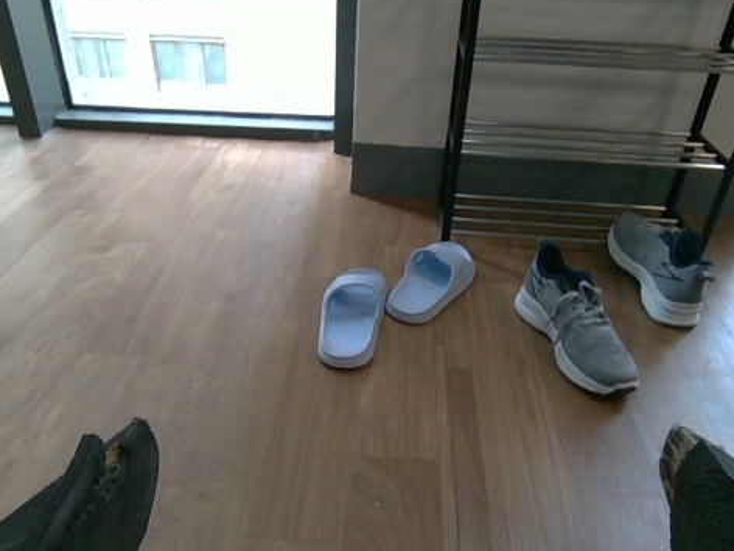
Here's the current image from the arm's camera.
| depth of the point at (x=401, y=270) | 116.8 cm. |
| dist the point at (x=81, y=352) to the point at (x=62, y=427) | 16.7 cm. |
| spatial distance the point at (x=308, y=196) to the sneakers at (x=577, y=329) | 76.2 cm. |
